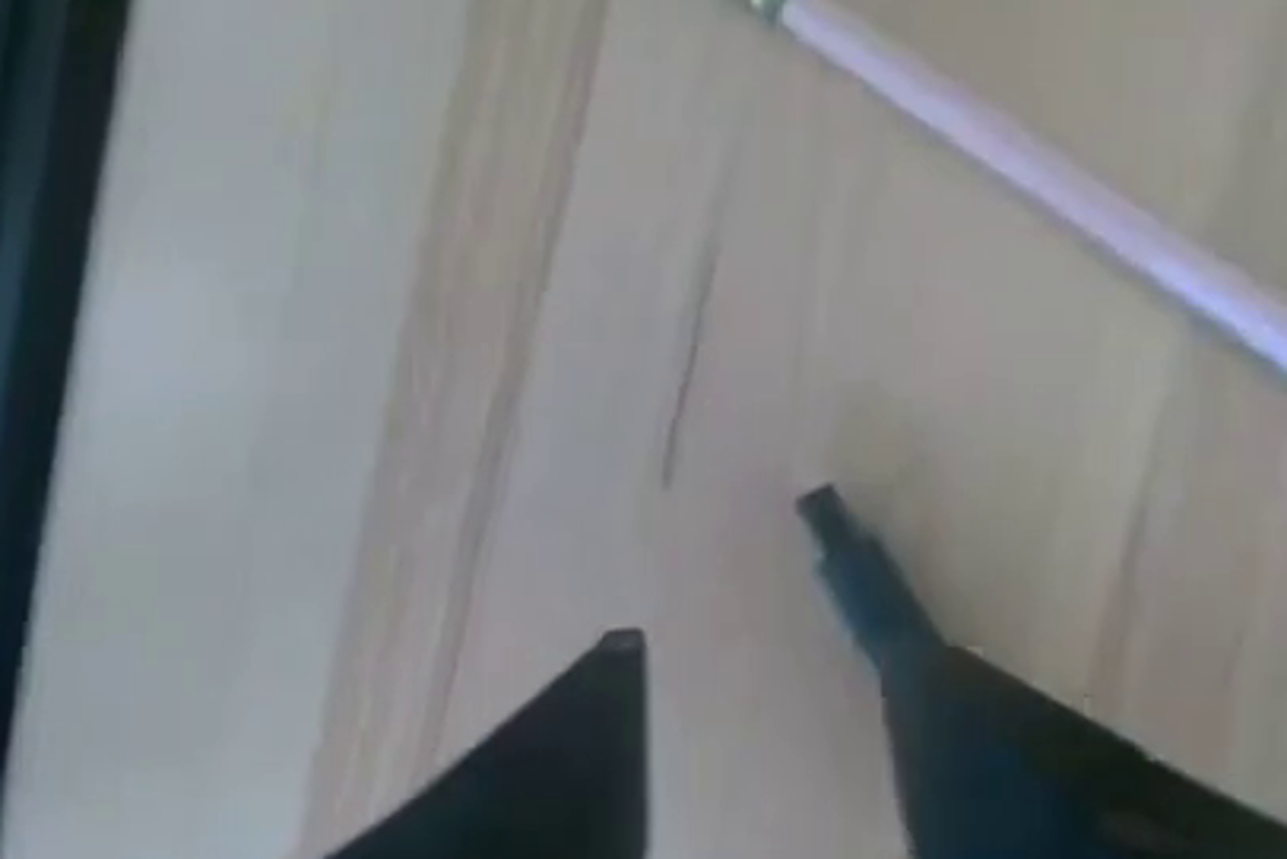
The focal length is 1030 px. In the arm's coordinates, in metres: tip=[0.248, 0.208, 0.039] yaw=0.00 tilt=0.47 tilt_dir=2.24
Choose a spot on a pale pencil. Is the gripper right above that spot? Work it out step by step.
Pale pencil: at (1183, 286)
Spot straight below the gripper: (836, 633)
Gap right in the image ~ 0.046 m
Gap up in the image ~ 0.048 m
Image right, in the arm's axes = (cos(yaw), sin(yaw)) = (cos(0.00), sin(0.00)) = (1.000, 0.000)
Image up, in the arm's axes = (-sin(yaw), cos(yaw)) = (0.000, 1.000)
Move = gap right * image right + gap up * image up = 0.046 * (1.000, 0.000) + 0.048 * (0.000, 1.000) = (0.046, 0.048) m
Target = tip + move = (0.248, 0.208) + (0.046, 0.048) = (0.294, 0.256) m
Distance to move = sqrt(0.046**2 + 0.048**2) = 0.066 m
Lined up (within 0.02 m)? 0.066 >= 0.02, so no
